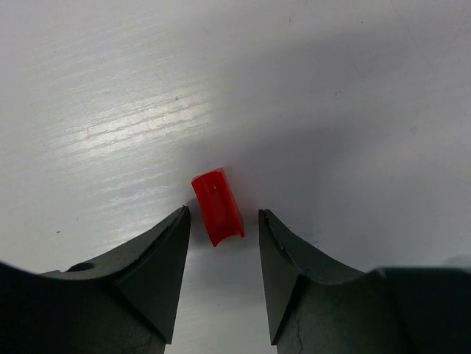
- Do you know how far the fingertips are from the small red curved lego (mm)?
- 7 millimetres.
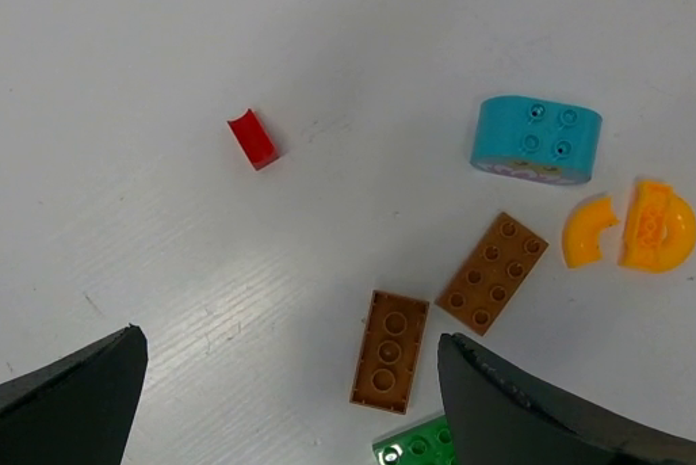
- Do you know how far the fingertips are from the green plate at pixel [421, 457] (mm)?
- 179 millimetres.
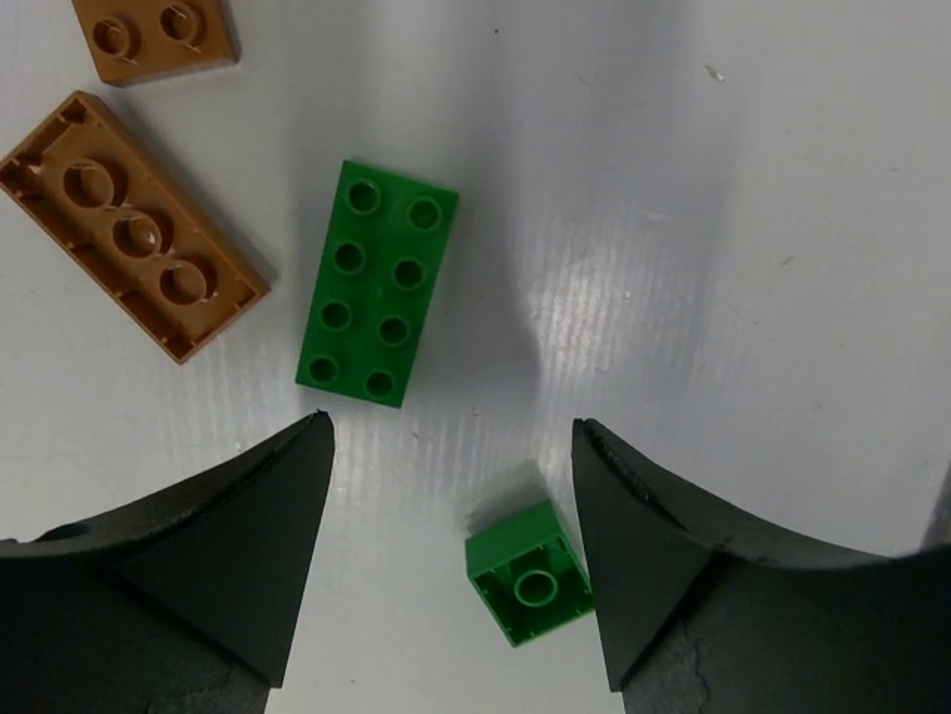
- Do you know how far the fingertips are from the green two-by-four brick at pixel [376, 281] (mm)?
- 46 millimetres.
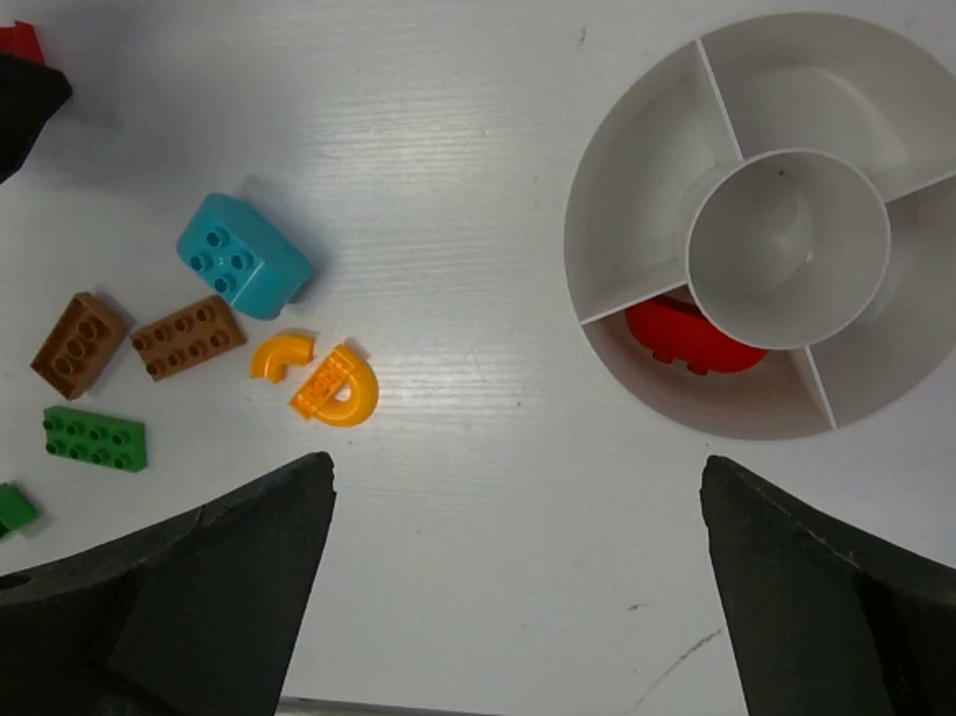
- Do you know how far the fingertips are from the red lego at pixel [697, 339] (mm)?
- 147 millimetres.
